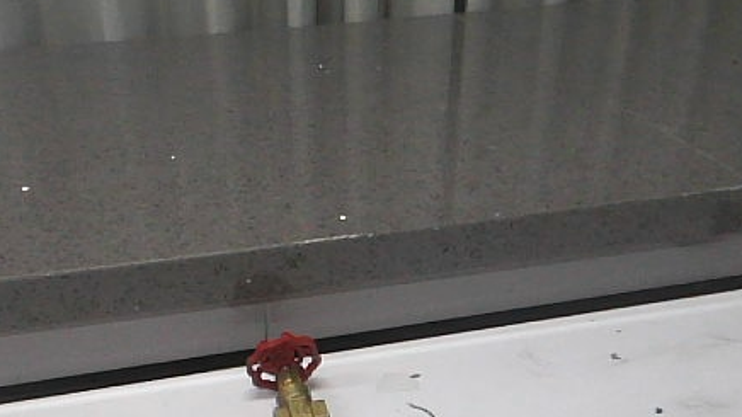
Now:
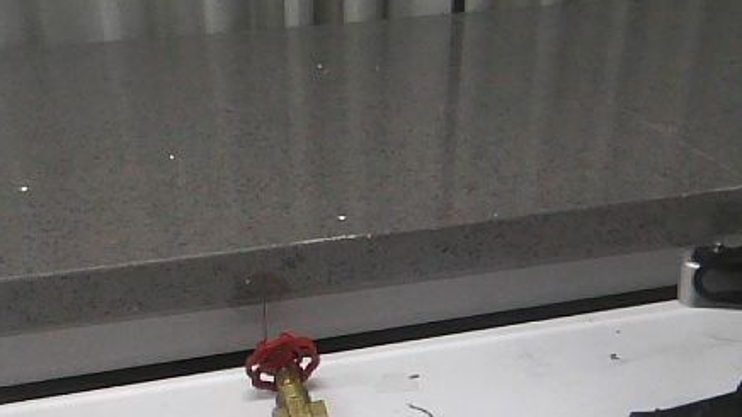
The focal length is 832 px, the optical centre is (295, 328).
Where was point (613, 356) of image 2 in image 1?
[614, 356]
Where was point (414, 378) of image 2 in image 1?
[415, 378]
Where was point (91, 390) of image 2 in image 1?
[91, 390]
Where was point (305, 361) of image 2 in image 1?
[306, 361]
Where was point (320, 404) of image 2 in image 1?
[321, 403]
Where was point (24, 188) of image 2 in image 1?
[26, 187]
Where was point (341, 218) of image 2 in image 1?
[342, 218]
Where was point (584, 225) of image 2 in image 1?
[585, 225]
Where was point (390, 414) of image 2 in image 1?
[391, 414]
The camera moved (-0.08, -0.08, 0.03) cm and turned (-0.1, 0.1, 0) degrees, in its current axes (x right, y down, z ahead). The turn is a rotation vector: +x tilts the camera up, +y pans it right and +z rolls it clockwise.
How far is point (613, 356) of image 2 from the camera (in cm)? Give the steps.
Same point in image 1: (614, 356)
Lens distortion: small
Without the rotation = (614, 356) rotated by (0.1, -0.1, 0) degrees = (612, 355)
Shift in x = 612 − 613 = -1 px, too small to triangulate
Depth by eye ≈ 60.8 cm
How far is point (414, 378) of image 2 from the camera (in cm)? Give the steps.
Same point in image 1: (415, 378)
Lens distortion: small
Without the rotation = (415, 378) rotated by (0.1, -0.1, 0) degrees = (414, 377)
Shift in y = 377 − 378 = -1 px, too small to triangulate
Depth by eye ≈ 59.3 cm
